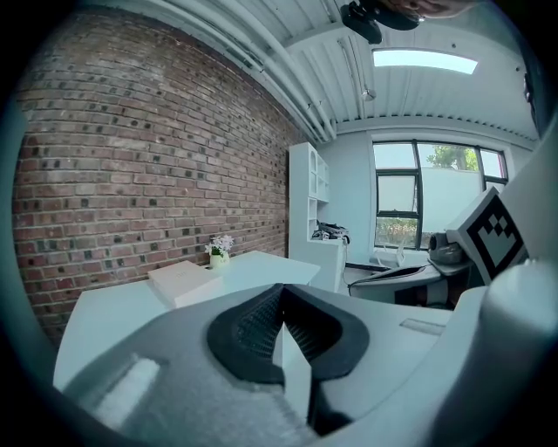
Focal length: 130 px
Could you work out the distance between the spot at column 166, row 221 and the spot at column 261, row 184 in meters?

~0.84 meters

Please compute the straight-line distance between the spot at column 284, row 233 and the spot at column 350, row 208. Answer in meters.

1.43 meters

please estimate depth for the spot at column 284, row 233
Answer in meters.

It's 1.60 meters away.

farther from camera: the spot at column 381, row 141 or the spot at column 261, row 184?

The spot at column 381, row 141 is the farther one.

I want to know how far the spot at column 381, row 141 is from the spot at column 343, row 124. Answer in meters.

Around 0.83 meters, point to point.

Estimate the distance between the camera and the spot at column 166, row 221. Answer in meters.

0.59 meters or so.

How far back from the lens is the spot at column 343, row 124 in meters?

I'd say 2.09 meters.

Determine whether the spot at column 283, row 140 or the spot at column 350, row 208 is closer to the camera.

Pretty sure it's the spot at column 283, row 140.

